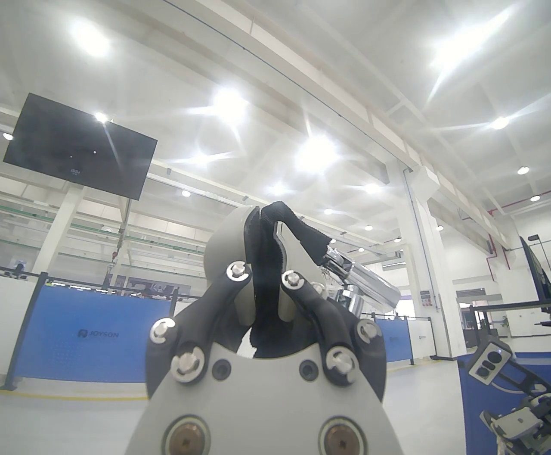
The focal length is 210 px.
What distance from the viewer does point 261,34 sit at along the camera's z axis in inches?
123.58

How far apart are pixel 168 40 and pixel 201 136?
1.83 m

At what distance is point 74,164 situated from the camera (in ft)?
7.09

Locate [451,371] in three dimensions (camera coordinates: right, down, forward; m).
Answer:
(3.922, 3.051, 4.004)

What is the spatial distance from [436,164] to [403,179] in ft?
3.61

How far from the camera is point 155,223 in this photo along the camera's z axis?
6.80m

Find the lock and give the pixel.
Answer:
(365, 287)

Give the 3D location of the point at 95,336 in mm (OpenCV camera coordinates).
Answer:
(-1942, 1234, 2200)

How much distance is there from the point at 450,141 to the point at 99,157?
24.675 ft

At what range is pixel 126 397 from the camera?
2.05 meters

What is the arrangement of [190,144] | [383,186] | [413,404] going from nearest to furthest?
[413,404] < [190,144] < [383,186]

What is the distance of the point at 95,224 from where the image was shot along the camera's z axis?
6.28 metres

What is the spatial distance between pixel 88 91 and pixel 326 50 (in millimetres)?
4893

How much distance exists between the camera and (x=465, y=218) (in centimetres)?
758.3

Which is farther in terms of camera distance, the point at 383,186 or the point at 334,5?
the point at 383,186

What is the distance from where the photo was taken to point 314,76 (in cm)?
363.8

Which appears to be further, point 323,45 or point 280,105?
point 280,105

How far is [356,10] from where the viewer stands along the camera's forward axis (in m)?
2.99
